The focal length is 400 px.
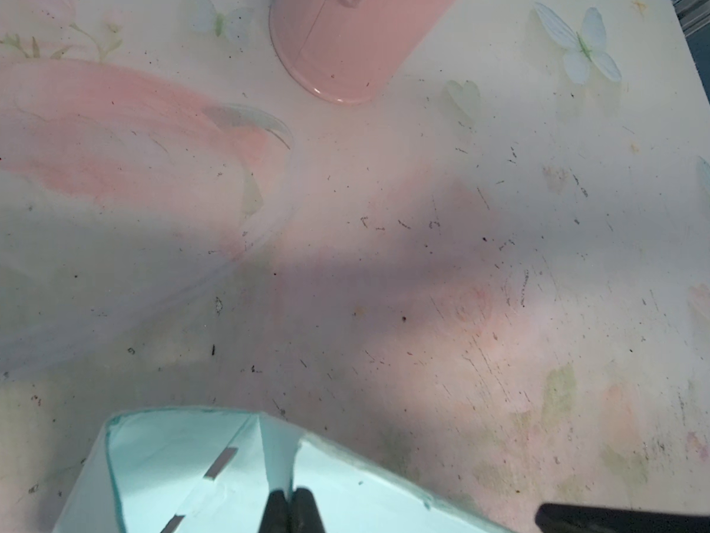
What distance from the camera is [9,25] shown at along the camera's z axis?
0.183m

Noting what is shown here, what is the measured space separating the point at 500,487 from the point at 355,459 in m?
0.213

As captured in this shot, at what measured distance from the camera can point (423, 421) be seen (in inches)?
9.90

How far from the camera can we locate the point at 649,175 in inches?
17.92

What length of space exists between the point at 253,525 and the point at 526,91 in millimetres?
392

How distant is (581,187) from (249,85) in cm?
30.4

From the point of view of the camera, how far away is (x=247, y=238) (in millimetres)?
222

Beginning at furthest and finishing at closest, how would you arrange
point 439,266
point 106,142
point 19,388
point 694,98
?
point 694,98 → point 439,266 → point 106,142 → point 19,388

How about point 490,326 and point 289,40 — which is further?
point 490,326

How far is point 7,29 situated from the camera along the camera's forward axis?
182mm

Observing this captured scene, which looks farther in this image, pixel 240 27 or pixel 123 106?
pixel 240 27

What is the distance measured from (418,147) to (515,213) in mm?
96

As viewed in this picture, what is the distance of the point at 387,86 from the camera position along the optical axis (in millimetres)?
306

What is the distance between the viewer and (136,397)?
0.174 metres

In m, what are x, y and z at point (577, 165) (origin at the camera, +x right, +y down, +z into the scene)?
(0.193, -0.084, 0.399)

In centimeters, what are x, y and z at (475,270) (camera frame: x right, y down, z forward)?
(8.2, 0.4, 30.5)

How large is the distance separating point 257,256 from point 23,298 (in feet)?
0.379

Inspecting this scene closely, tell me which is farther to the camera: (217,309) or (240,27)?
(240,27)

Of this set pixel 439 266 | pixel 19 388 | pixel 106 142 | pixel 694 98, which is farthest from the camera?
pixel 694 98

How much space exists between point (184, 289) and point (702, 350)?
46.3cm

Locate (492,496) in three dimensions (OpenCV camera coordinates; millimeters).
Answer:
(83, 135, 264)

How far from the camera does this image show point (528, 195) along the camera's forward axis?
355mm

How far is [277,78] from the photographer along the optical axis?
0.849 ft
